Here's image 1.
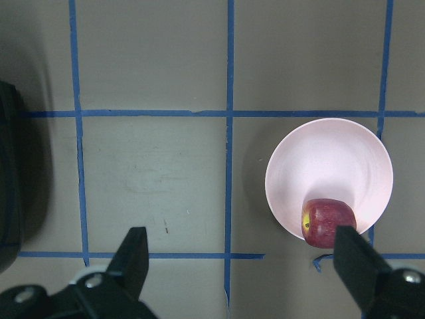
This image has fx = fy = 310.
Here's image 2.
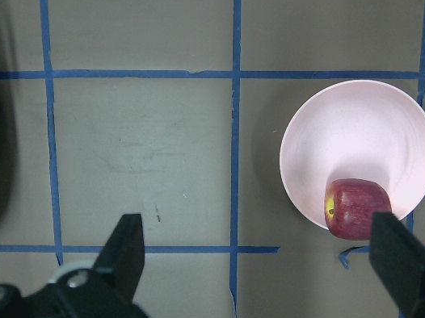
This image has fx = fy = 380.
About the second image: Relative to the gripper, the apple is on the right.
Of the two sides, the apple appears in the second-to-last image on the right.
